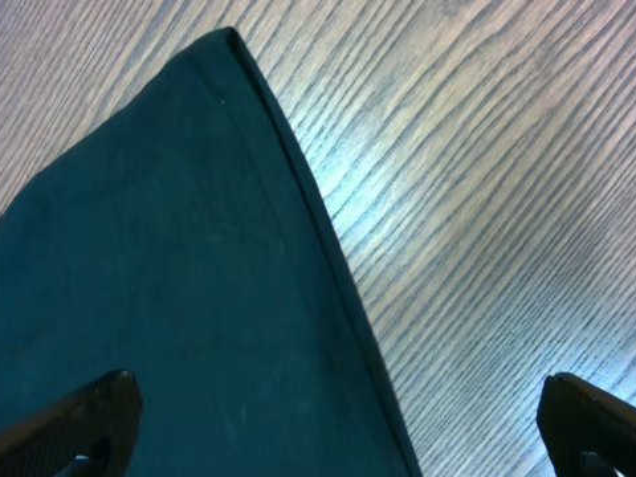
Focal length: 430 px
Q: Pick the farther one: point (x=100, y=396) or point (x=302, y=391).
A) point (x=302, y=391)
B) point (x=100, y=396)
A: A
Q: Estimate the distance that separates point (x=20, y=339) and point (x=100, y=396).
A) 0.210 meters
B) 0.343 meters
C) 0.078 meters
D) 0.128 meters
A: A
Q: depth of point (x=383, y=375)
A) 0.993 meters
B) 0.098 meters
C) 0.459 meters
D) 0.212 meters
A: D
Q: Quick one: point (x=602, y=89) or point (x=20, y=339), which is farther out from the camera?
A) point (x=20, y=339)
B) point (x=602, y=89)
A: A
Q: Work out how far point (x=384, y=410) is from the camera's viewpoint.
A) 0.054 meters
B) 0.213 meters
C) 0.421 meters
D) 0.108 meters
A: B
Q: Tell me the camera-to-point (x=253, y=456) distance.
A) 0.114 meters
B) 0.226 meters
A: B
